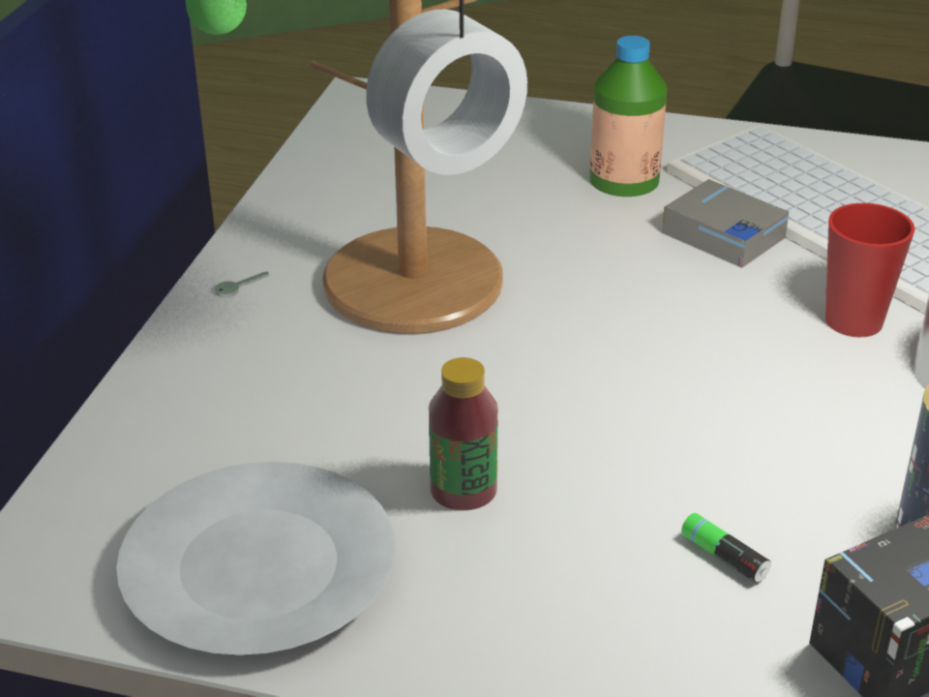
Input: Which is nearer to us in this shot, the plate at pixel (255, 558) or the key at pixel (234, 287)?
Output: The plate
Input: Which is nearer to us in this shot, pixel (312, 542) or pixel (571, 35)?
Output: Pixel (312, 542)
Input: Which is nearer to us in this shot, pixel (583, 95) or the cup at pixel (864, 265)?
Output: The cup at pixel (864, 265)
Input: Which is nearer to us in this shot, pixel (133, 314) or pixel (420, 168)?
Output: Pixel (420, 168)
